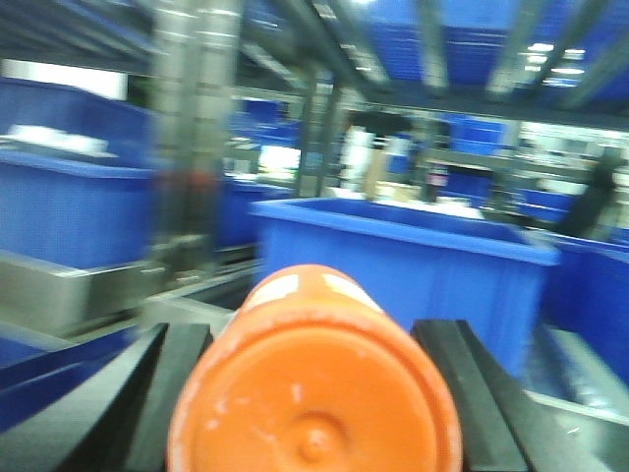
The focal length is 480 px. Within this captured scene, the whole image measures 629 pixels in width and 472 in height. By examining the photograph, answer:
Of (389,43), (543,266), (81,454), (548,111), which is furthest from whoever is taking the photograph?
(548,111)

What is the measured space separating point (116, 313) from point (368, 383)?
0.72m

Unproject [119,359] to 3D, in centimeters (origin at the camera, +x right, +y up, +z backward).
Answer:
(-3.7, -2.9, -9.7)

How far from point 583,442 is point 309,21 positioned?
2.481 ft

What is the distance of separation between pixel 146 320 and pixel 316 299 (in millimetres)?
628

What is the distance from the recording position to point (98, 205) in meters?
0.69

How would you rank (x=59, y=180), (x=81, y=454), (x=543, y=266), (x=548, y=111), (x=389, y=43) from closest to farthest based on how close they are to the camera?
(x=81, y=454) < (x=543, y=266) < (x=59, y=180) < (x=389, y=43) < (x=548, y=111)

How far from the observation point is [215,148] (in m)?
0.72

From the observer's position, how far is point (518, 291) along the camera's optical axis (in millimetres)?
534

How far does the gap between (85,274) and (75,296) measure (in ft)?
0.10

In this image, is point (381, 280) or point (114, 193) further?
point (114, 193)

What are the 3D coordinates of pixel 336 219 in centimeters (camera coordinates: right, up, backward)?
(3.7, -0.6, -57.4)

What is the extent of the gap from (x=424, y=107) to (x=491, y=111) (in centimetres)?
17.9

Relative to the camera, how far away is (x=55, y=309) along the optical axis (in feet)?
2.16

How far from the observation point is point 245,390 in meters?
0.08

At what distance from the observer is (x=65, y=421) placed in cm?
7.5

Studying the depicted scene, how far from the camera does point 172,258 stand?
2.378ft

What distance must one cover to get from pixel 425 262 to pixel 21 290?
559mm

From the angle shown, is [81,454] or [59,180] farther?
[59,180]

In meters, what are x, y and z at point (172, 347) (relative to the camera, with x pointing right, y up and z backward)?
(-0.030, -0.030, -0.109)

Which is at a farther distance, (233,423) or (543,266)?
(543,266)

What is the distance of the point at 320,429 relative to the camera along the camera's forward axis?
0.08m

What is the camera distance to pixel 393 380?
0.08m
